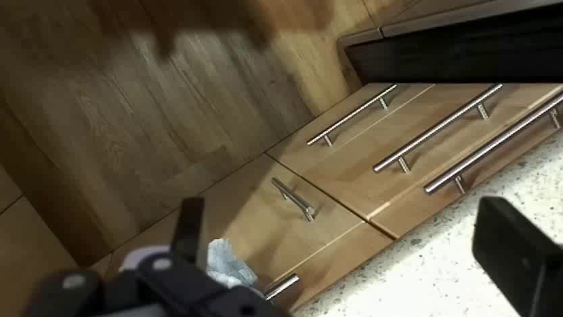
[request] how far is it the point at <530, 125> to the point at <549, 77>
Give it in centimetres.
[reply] Around 15 centimetres.
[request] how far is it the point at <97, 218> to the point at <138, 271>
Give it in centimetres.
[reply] Around 117 centimetres.
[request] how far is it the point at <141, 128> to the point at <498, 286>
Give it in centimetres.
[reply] Around 112 centimetres.
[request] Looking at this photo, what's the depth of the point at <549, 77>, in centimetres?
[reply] Around 66 centimetres.
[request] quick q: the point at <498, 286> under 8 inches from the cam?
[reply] Yes.
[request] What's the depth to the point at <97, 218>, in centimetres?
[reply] Around 119 centimetres.
